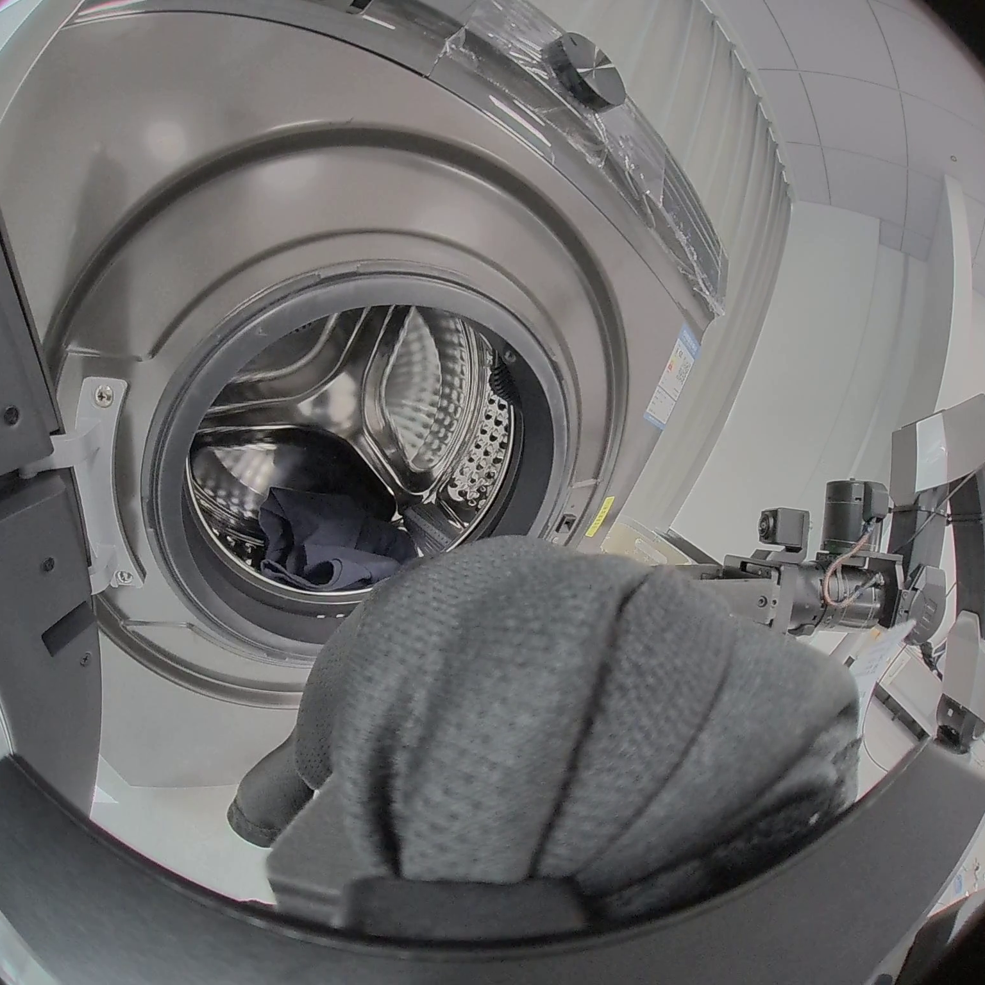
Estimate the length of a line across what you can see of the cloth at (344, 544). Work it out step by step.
Real span ≈ 21.8 cm
Edges: (264, 535), (416, 552)
Span in pixels = sqrt((416 - 264)^2 + (552 - 535)^2) = 153 px
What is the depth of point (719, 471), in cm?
196.0
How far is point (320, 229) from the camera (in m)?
0.126
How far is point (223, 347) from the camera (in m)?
0.128
